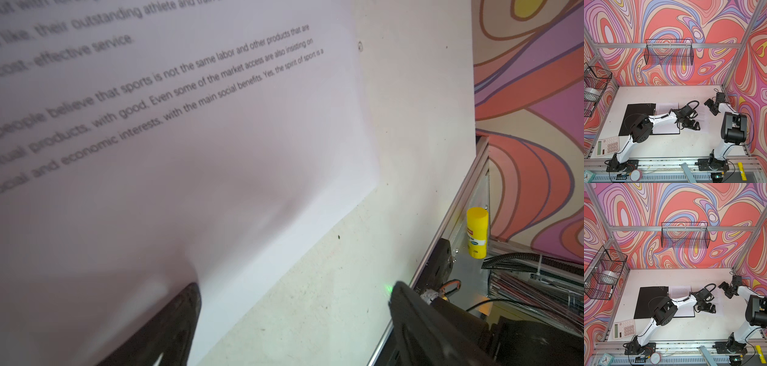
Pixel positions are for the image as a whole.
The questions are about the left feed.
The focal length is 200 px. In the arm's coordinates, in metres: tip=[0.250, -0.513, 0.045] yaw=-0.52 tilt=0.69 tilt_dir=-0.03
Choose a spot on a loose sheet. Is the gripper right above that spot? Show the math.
Loose sheet: pixel (189, 158)
Spot straight below the gripper: (261, 267)
Error right in the picture: about -0.033 m
Error up in the picture: about 0.060 m
Picture right, in the arm's axes = (cos(yaw), sin(yaw)) = (cos(-0.52), sin(-0.52)) = (0.868, -0.497)
Picture up, in the arm's axes = (-sin(yaw), cos(yaw)) = (0.497, 0.868)
Move = error right * picture right + error up * picture up = -0.033 * (0.868, -0.497) + 0.060 * (0.497, 0.868) = (0.001, 0.068) m
New position = tip + move = (0.250, -0.513) + (0.001, 0.068) = (0.251, -0.445) m
Length of the move = sqrt(0.001^2 + 0.068^2) = 0.068 m
Lined up (within 0.02 m)? 0.068 >= 0.02, so no
